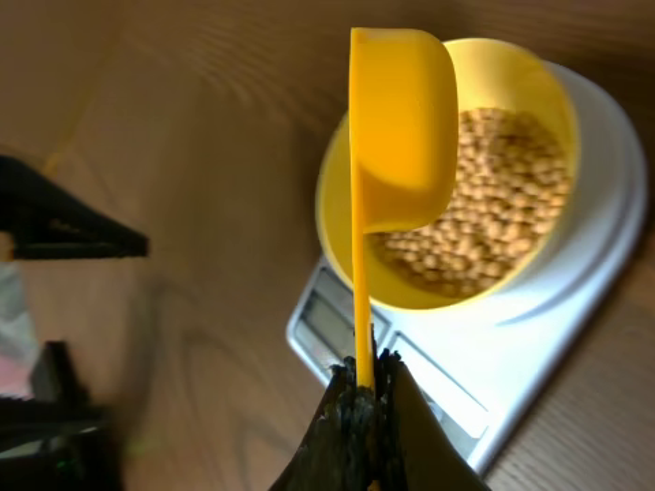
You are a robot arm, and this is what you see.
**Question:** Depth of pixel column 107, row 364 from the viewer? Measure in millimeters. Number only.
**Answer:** 503

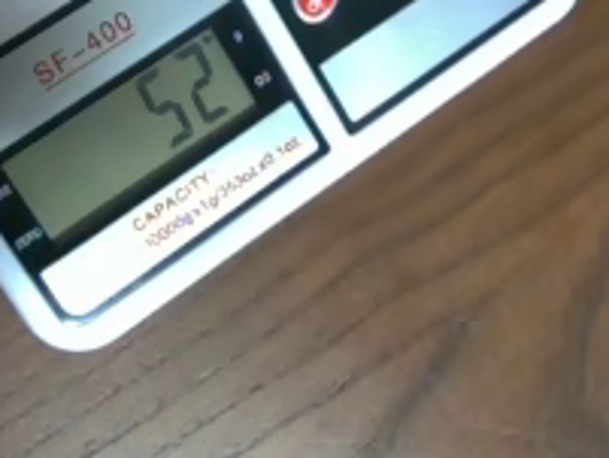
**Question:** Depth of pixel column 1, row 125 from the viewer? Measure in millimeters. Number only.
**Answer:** 183

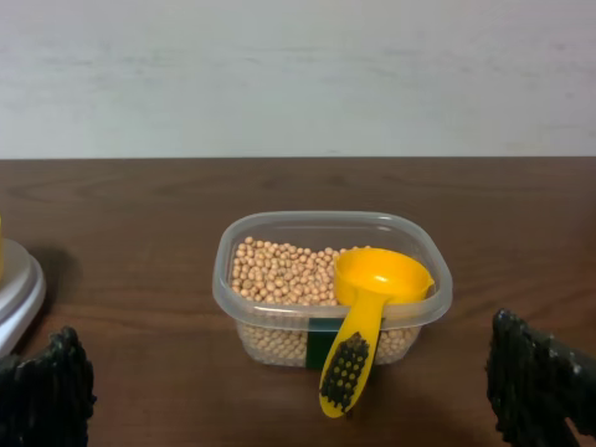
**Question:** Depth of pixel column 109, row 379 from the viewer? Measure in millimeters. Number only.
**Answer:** 278

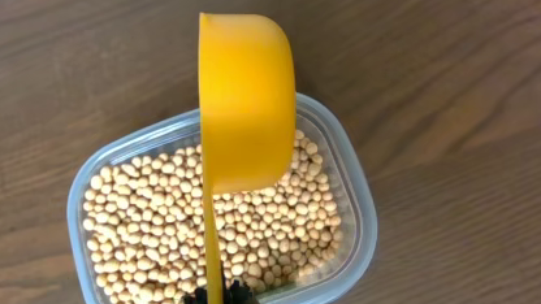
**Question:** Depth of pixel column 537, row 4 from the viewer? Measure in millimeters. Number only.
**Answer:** 329

